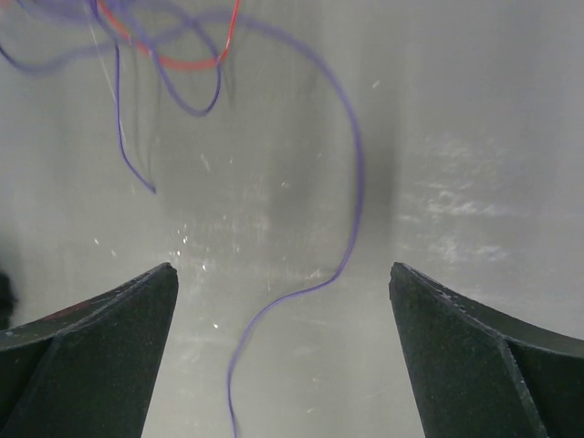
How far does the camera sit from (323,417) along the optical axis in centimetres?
26.1

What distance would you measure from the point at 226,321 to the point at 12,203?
0.195 m

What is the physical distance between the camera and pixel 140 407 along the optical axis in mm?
112

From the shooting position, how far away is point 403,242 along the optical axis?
22.2 centimetres

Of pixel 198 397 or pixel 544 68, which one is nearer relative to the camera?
pixel 544 68

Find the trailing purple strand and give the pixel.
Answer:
(301, 290)

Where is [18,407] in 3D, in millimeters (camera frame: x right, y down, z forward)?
(-48, 32, 62)

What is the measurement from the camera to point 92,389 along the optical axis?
0.084 meters

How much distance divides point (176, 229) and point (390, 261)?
148 mm

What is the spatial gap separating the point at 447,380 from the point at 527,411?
1.27 inches

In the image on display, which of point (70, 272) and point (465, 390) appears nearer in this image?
point (465, 390)

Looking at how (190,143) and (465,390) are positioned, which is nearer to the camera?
(465,390)

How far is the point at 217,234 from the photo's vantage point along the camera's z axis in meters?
0.248

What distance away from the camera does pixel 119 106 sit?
0.243 meters

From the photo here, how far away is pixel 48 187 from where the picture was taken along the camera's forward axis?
10.57 inches

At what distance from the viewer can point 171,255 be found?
0.259 meters

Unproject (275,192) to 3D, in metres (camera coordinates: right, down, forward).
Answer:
(-0.011, -0.019, 0.233)

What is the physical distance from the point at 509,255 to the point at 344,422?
0.534 ft
